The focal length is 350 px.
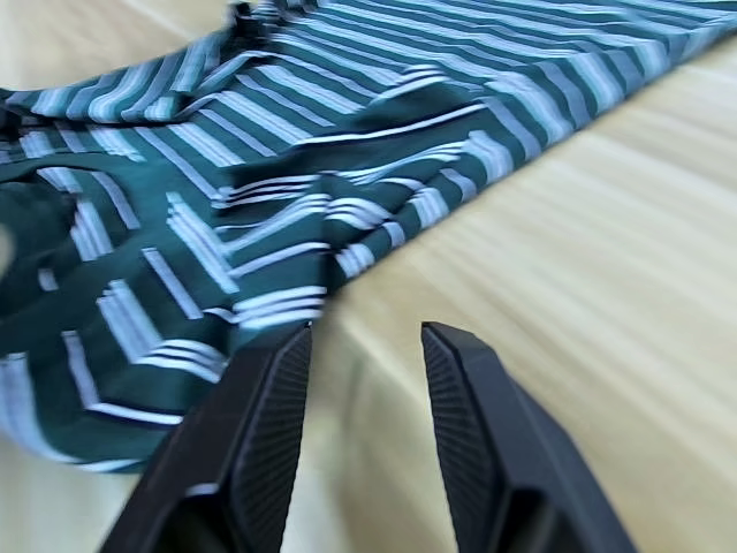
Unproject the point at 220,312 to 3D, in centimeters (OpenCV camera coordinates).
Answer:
(-5.3, 0.5, 12.6)

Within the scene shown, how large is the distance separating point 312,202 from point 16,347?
0.118 m

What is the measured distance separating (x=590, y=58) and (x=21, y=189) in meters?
0.305

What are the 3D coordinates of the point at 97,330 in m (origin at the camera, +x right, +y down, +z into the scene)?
(-0.098, 0.011, 0.126)

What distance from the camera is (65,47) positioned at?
0.351 m

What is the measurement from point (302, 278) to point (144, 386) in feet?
0.199

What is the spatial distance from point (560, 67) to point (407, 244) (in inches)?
4.94

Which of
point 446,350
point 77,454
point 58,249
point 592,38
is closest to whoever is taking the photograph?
point 446,350

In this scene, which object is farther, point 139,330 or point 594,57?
point 594,57

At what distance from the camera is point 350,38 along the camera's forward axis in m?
0.255

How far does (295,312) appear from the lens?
121 millimetres

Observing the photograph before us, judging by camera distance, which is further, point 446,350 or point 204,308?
point 204,308

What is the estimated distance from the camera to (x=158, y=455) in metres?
0.057

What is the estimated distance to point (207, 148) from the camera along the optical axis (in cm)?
19.8

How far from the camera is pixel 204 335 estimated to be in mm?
120

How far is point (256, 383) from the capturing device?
66mm

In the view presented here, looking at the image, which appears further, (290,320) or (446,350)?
(290,320)

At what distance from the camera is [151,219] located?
0.165 m

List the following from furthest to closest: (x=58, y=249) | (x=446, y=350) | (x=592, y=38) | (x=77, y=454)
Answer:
(x=592, y=38), (x=58, y=249), (x=77, y=454), (x=446, y=350)

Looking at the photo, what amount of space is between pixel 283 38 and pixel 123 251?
0.219 m

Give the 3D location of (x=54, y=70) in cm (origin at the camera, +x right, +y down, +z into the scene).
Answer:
(-28.9, -21.0, 31.5)

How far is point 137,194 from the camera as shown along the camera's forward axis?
17.9cm

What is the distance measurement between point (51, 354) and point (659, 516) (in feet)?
0.609
